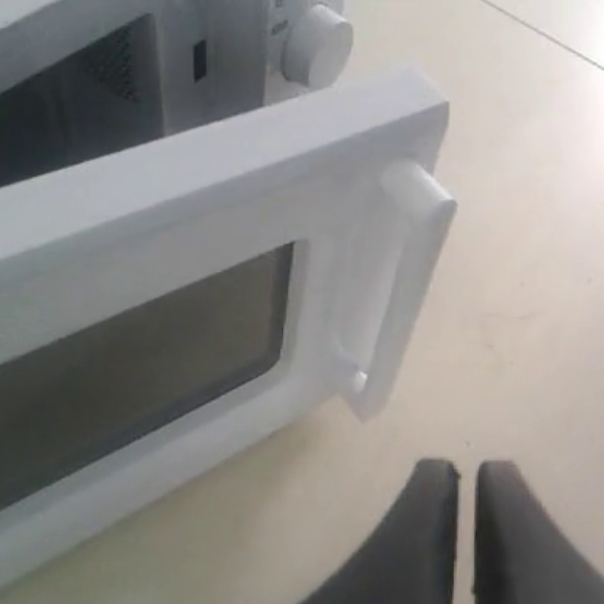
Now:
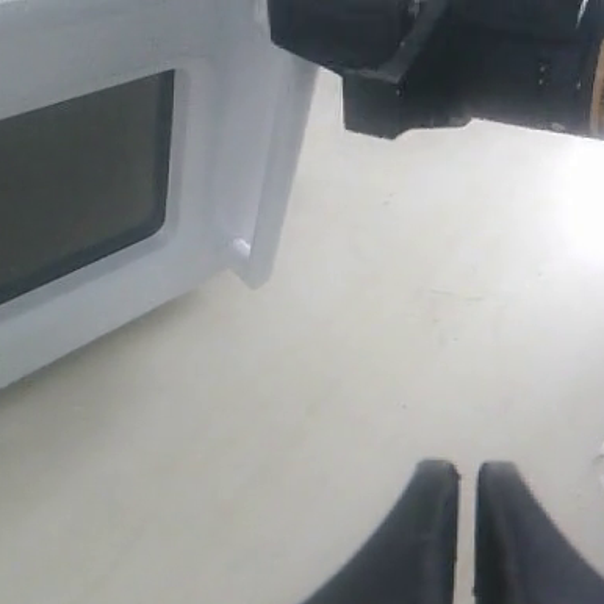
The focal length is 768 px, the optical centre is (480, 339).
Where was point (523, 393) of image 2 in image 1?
[586, 412]
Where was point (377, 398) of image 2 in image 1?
[442, 435]
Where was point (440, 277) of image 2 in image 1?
[491, 298]
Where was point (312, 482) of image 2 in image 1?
hidden
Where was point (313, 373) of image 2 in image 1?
[376, 416]
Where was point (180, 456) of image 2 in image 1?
[258, 519]
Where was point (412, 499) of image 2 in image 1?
on the gripper
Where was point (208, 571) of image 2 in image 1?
out of view
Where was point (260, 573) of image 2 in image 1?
out of view
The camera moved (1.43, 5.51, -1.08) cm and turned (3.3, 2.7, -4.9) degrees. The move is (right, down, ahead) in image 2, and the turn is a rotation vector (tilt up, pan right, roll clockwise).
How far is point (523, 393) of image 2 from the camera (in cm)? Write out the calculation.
Match in image 1: (586, 412)
Lens distortion: small
Without the rotation = (586, 412) rotated by (-3.3, -2.7, 4.9) degrees = (542, 464)
Parallax in y = 464 - 393 = 71 px
Pixels from centre = 464 - 339 = 125 px
Depth = (focal length × move down - pixels from centre × move ahead) / parallax = (768 × 5.51 - 125 × (-1.08)) / 71 = (4231.68 - (-135)) / 71 = 4366.68 / 71 = 61.5 cm
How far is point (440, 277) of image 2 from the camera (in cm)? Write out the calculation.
Match in image 1: (491, 298)
Lens distortion: small
Without the rotation = (491, 298) rotated by (-3.3, -2.7, 4.9) degrees = (456, 342)
Parallax in y = 342 - 277 = 65 px
Pixels from centre = 342 - 339 = 3 px
Depth = (focal length × move down - pixels from centre × move ahead) / parallax = (768 × 5.51 - 3 × (-1.08)) / 65 = (4231.68 - (-3.24)) / 65 = 4234.92 / 65 = 65.2 cm
